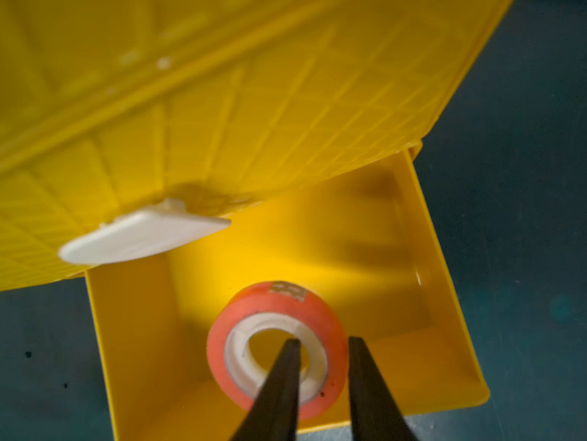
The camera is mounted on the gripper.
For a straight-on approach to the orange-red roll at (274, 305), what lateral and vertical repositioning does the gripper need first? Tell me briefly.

Just 1.5 cm left and 2.4 cm up.

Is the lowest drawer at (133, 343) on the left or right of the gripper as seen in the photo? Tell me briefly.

Going by the photo, left.

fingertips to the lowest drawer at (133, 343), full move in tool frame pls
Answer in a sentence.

In the gripper's frame, the offset from the fingertips to the lowest drawer at (133, 343) is 11.1 cm left, 4.3 cm down and 3.7 cm forward.

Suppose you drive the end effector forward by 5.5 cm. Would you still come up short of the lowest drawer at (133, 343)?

No

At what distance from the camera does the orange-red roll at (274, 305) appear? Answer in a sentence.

The orange-red roll at (274, 305) sits about 8.5 cm away.

